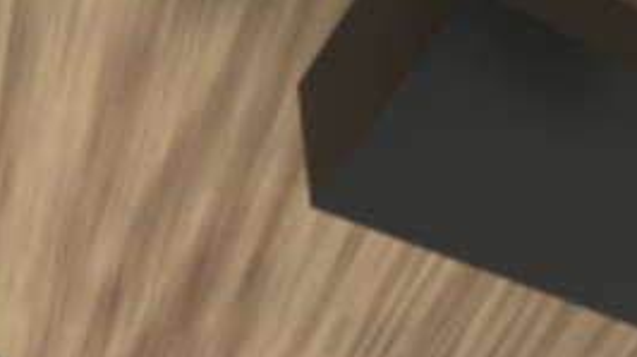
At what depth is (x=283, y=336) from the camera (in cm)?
22.9

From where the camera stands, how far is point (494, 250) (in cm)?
15.8

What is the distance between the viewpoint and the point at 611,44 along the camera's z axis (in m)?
0.137

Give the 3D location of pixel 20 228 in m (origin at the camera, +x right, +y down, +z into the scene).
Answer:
(-0.069, 0.011, 0.195)

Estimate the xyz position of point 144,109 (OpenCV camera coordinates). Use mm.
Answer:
(-37, -15, 176)

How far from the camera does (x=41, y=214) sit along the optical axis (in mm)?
193

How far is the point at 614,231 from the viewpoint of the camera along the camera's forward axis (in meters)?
0.157

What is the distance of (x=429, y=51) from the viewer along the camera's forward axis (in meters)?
0.127

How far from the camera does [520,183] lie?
0.483ft

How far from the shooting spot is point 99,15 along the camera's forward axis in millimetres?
160
